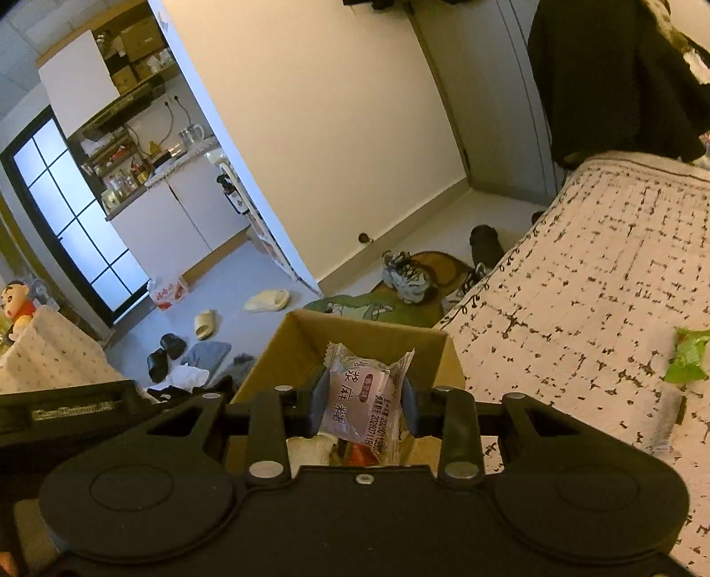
Q: In this picture, how far from the camera is the box at (360, 332)? No need to be exact.
A: 269 millimetres
Q: Of the spot at pixel (374, 256) and the white patterned cover at (601, 276), is the latter farther from the camera? (Y/N)
A: N
Q: Need depth of the spot at pixel (222, 272) from the camera. No need to be exact.
A: 1977 millimetres
